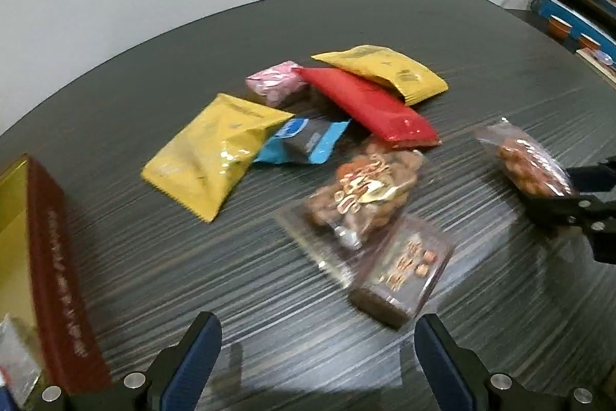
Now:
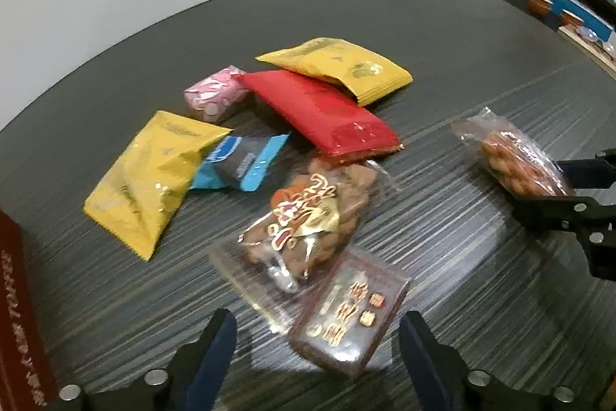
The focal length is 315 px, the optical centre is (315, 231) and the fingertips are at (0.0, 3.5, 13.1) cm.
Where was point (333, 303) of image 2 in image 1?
[393, 256]
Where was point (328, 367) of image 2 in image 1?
[387, 312]
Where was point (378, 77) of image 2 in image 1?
[420, 82]
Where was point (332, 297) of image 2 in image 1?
[393, 251]
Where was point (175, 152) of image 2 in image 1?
[242, 128]
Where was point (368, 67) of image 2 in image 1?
[413, 73]
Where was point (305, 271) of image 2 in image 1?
[365, 234]
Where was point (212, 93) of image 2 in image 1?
[275, 81]
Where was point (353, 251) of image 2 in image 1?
[408, 217]
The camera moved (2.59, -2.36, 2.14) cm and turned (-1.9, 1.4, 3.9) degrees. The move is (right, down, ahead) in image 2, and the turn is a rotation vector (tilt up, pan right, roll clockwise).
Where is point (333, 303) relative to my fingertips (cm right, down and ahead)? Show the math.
Same point in image 1: (393, 256)
Lens distortion: small
Corrected for the turn = (393, 256) rotated by (1.9, -1.4, -3.9) degrees = (386, 240)
Shift in y = 240 - 303 = -63 px
Pixels from centre = 240 - 231 = 9 px
Depth = (focal length * move down - pixels from centre * move ahead) / shift = (315 * (-2.36) - 9 * 2.14) / (-63) = (-743.4 - 19.26) / (-63) = -762.66 / (-63) = 12.1 cm
Right of the camera = (x - centre x) * depth / focal length = (333 - 315) * 12.1 / 315 = 0.7 cm
Down from the camera = (y - centre y) * depth / focal length = (303 - 231) * 12.1 / 315 = 2.8 cm
From the fingertips = (right, down, depth) - fingertips = (0.7, 2.8, 12.1) - (0.0, 3.5, 13.1) = (0.7, -0.7, -1.0) cm
Is that point where the fingertips would close? yes
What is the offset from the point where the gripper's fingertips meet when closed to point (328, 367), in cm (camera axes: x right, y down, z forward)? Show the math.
Same point in image 1: (387, 312)
Lens distortion: too large to triangulate
Depth ~ 11.4 cm
Right of the camera ~ 0.5 cm
Down from the camera ~ 5.3 cm
From the fingertips = (right, down, depth) - fingertips = (0.5, 5.3, 11.4) - (0.0, 3.5, 13.1) = (0.5, 1.8, -1.7) cm
Is that point where the fingertips would close? maybe
